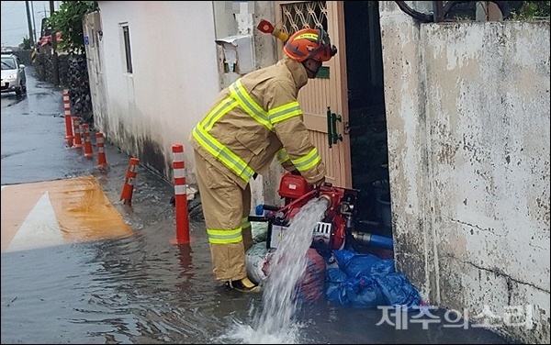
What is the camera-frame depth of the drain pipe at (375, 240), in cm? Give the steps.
Opposite edges: (352, 236), (393, 244)
True span parallel to the image plane ≈ 30.5 cm
Span in the image = sqrt((393 - 352)^2 + (244 - 236)^2) = 42 px
Focal length ≈ 780 px
Depth = focal length * true span / span in the image = 780 * 30.5 / 42 = 566.4 cm
